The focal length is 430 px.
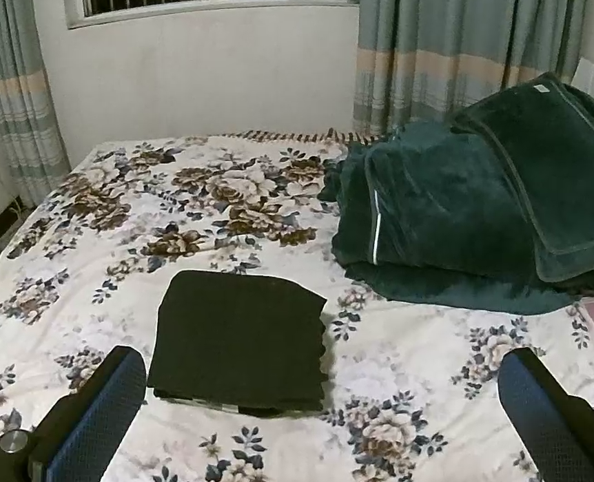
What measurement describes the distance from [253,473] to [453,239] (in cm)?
57.1

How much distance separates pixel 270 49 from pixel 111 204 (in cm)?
80.7

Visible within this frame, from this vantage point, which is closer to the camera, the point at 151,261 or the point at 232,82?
the point at 151,261

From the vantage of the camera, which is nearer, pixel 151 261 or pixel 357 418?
pixel 357 418

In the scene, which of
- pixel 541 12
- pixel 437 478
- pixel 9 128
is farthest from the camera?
pixel 9 128

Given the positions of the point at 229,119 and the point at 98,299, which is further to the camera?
the point at 229,119

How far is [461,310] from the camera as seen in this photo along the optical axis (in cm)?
82.0

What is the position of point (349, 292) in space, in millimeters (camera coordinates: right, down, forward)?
(107, 107, 870)

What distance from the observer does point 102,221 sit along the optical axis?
3.604ft

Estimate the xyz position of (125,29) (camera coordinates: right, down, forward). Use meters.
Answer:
(-0.709, -0.840, 1.475)

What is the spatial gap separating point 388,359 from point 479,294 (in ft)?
0.792

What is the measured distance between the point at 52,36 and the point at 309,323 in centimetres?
170.8

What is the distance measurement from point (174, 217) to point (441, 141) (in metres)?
0.710

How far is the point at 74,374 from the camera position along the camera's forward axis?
70.2 cm

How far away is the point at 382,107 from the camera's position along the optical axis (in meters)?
1.465

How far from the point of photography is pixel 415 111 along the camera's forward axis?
1.501m

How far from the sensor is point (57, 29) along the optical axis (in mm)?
1482

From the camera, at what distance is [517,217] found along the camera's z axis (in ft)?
2.620

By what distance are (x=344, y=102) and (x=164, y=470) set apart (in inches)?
53.96

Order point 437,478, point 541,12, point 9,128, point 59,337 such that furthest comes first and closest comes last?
point 9,128, point 541,12, point 59,337, point 437,478

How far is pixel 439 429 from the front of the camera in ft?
2.048

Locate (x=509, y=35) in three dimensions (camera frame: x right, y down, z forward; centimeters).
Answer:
(74.2, -71.5, 123.5)

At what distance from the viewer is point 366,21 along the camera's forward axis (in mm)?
1295
